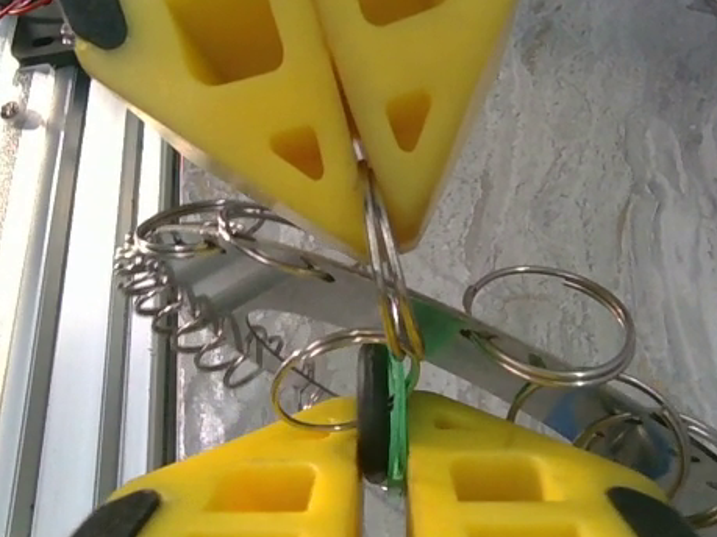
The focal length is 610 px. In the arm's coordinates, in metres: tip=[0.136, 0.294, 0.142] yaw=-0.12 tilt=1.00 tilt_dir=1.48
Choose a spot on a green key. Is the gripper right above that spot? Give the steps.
Green key: pixel (399, 420)
Spot straight below the gripper: (383, 425)
Offset right in the picture ≈ 0.002 m
Offset up in the picture ≈ -0.003 m
Picture right, in the arm's axes = (cos(yaw), sin(yaw)) = (cos(-0.12), sin(-0.12)) = (0.993, -0.120)
Picture up, in the arm's axes = (-sin(yaw), cos(yaw)) = (0.120, 0.993)
Move = offset right * picture right + offset up * picture up = 0.002 * (0.993, -0.120) + (-0.003) * (0.120, 0.993) = (0.002, -0.003) m
New position = tip + move = (0.136, 0.294) + (0.002, -0.003) = (0.138, 0.291) m
Distance to move = sqrt(0.002^2 + (-0.003)^2) = 0.004 m
Lined up (within 0.02 m)? 0.004 < 0.02, so yes
